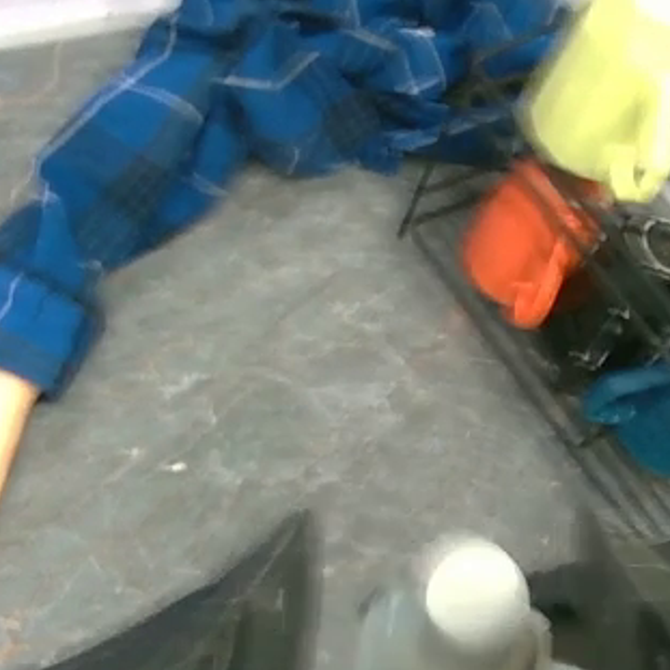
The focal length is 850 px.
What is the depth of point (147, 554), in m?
0.483
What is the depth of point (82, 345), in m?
0.495
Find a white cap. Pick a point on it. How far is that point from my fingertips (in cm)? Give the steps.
Where the fingertips would meet: pixel (448, 531), depth ≈ 14.9 cm
White cap: pixel (477, 599), depth ≈ 12.0 cm
Forward = object depth - fingertip depth = 12.0 - 14.9 = -2.9 cm
Right of the fingertips ≈ 0.4 cm
Down from the fingertips ≈ 0.6 cm
Distance = sqrt(forward^2 + right^2 + down^2) = sqrt((-2.9)^2 + 0.4^2 + 0.6^2) = 3.0 cm
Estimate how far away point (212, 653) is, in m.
0.086
